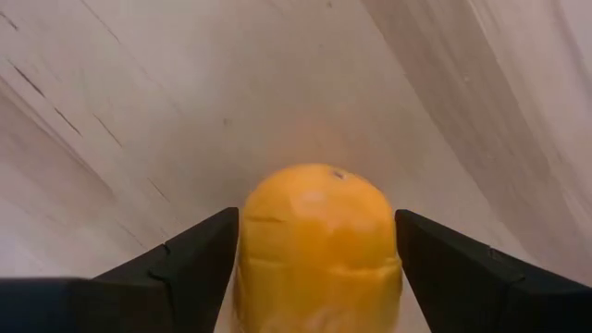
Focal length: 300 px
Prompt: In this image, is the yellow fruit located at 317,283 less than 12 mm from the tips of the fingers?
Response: nope

